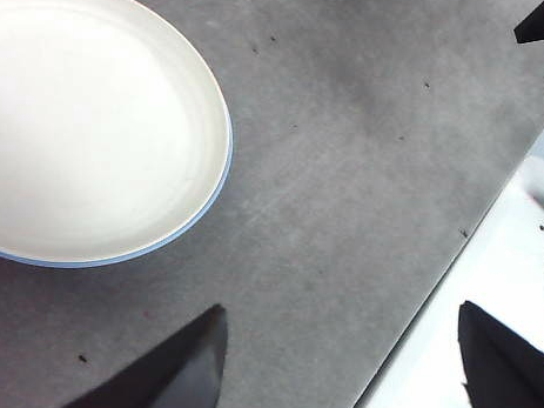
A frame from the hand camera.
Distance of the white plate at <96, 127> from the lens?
337 millimetres.

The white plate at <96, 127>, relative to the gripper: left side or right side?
Left.

